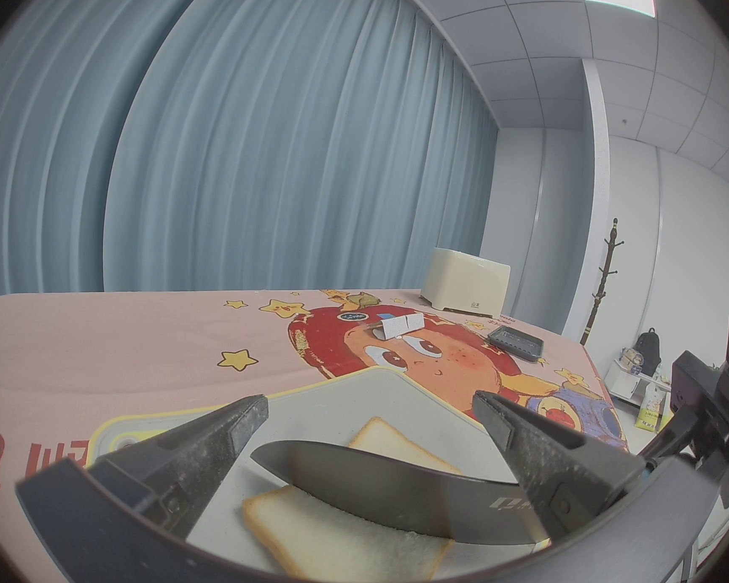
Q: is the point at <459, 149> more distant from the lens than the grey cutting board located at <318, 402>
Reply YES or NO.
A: YES
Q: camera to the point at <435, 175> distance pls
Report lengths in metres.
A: 1.544 metres
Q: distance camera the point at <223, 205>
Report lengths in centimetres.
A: 69.1 centimetres
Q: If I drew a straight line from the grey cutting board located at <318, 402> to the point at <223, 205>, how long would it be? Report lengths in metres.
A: 0.826 metres
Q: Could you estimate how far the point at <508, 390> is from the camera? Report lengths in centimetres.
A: 22.2 centimetres
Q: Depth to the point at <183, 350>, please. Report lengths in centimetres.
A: 17.2 centimetres
